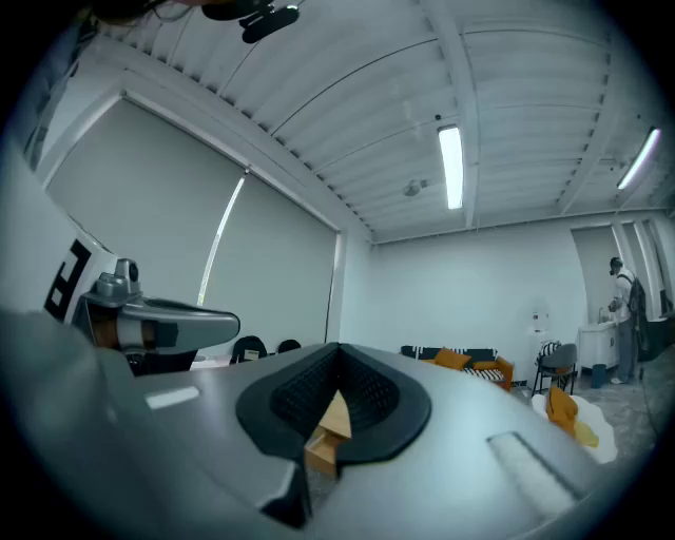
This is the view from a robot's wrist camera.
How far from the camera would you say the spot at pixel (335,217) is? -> 2.422m
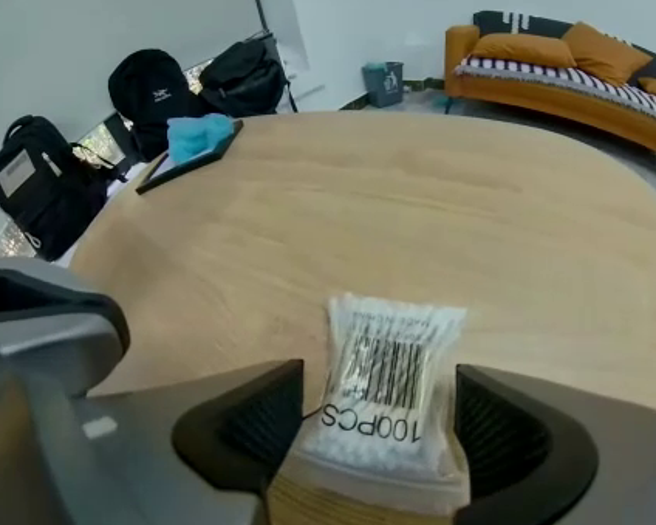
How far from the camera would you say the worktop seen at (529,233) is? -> 0.130m
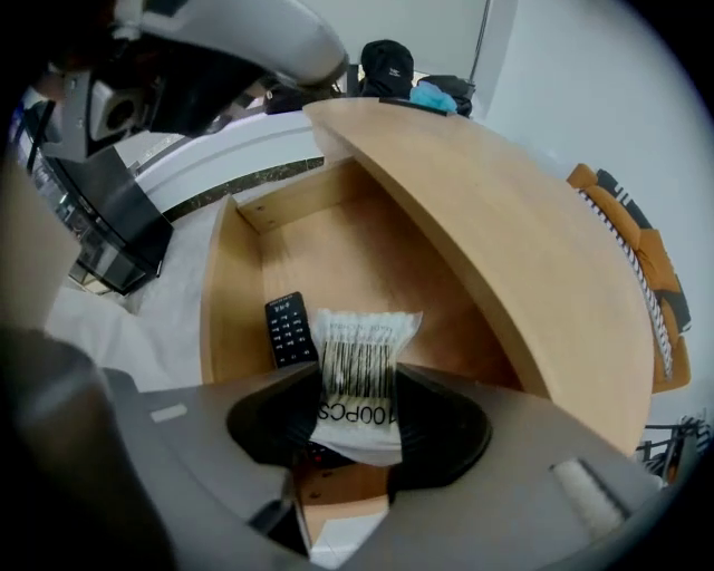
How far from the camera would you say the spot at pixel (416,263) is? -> 0.199m
